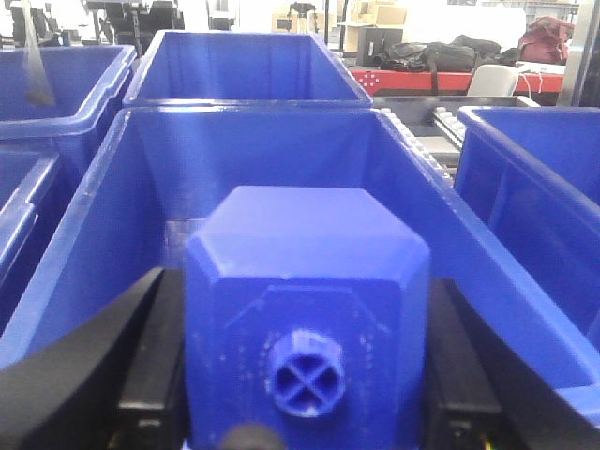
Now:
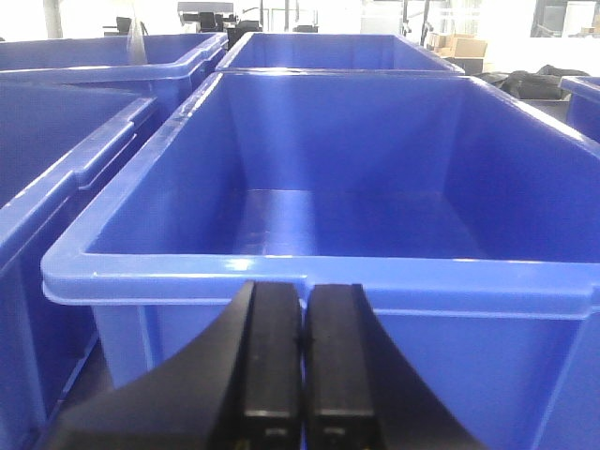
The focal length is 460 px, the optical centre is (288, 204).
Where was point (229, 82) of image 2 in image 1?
[138, 120]
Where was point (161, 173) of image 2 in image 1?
[65, 283]
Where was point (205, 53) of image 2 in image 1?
[111, 90]
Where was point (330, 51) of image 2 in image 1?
[247, 50]
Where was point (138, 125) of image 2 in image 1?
[40, 199]
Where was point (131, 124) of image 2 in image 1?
[32, 206]
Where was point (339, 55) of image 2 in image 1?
[257, 55]
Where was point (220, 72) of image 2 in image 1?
[129, 109]
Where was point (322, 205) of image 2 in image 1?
hidden
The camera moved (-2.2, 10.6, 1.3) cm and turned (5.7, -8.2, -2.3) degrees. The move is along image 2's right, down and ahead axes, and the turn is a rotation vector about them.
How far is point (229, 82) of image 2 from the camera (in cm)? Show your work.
Match in image 1: (138, 120)
Lens distortion: small
Corrected for the turn = (138, 120) rotated by (-5.7, 8.2, 2.3) degrees = (212, 164)
Disparity in y = 164 - 82 = 82 px
Pixels from centre = 164 - 204 = -40 px
Depth = (focal length · move down - pixels from centre · move ahead) / disparity = (460 · 10.6 - (-40) · 1.3) / 82 = (4876 - (-52)) / 82 = 4928 / 82 = 60.1 cm
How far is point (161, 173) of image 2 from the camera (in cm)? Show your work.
Match in image 1: (65, 283)
Lens distortion: small
Corrected for the turn = (65, 283) rotated by (-5.7, 8.2, 2.3) degrees = (134, 318)
Disparity in y = 318 - 173 = 145 px
Pixels from centre = 318 - 204 = 114 px
Depth = (focal length · move down - pixels from centre · move ahead) / disparity = (460 · 10.6 - 114 · 1.3) / 145 = (4876 - 148.2) / 145 = 4727.8 / 145 = 32.6 cm
